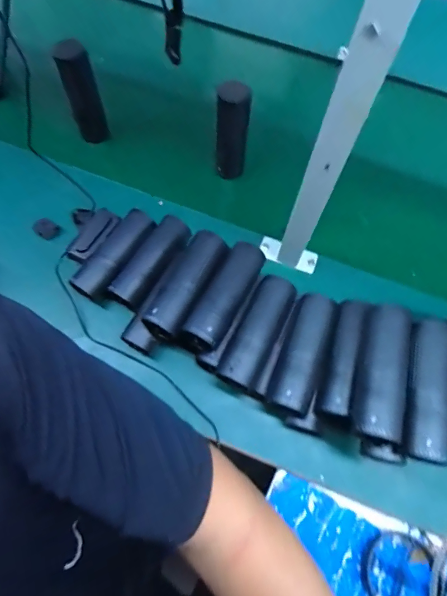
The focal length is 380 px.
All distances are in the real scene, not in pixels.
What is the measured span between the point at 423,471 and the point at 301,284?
1.062 feet

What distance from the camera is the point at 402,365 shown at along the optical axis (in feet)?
1.49

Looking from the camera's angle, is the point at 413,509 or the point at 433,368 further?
the point at 413,509

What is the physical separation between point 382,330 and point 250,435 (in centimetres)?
24.0

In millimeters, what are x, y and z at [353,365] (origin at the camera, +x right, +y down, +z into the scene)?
(166, 86, 480)

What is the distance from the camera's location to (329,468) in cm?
53.8

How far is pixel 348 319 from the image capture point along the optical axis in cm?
51.5

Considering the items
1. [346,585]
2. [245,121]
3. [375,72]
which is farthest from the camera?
[245,121]

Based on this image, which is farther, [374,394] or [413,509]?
[413,509]

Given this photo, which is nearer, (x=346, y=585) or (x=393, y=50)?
(x=393, y=50)

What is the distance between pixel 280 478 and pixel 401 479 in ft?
0.55

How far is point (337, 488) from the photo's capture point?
537 millimetres

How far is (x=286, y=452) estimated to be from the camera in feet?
1.79

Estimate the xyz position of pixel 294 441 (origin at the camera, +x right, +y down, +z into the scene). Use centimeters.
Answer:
(10.3, 20.9, 55.0)

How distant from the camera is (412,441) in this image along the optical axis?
16.41 inches

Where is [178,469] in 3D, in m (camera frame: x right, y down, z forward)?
(-0.036, 0.136, 0.300)

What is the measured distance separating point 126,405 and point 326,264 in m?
0.47

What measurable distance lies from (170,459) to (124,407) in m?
0.06

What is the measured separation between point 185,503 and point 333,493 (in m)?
0.33

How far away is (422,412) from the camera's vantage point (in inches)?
16.93

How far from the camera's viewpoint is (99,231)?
24.74 inches

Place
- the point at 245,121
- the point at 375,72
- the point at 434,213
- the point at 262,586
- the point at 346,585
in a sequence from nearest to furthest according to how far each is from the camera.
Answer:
the point at 262,586 → the point at 375,72 → the point at 346,585 → the point at 245,121 → the point at 434,213

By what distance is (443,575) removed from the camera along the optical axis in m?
0.50
